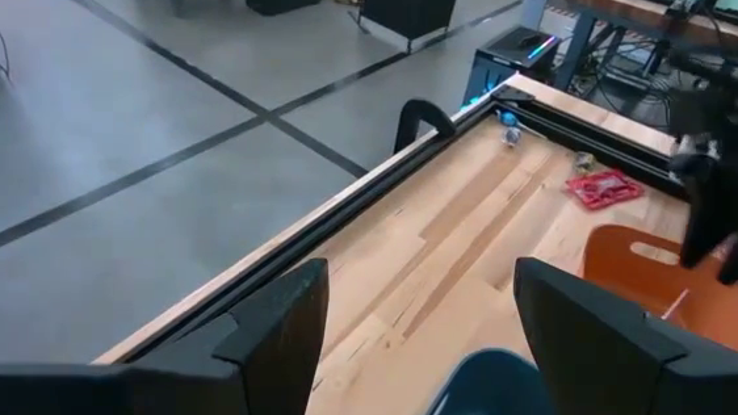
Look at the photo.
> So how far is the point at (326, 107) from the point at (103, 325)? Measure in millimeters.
About 1520 millimeters, straight-line.
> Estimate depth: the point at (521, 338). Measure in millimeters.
408 millimeters from the camera.
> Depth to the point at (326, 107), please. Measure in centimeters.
Estimated at 239.3 centimeters.
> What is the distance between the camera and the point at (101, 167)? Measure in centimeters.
187.2 centimeters, roughly.
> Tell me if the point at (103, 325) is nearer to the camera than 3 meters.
Yes.
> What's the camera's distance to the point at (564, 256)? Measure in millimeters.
Roughly 490 millimeters.
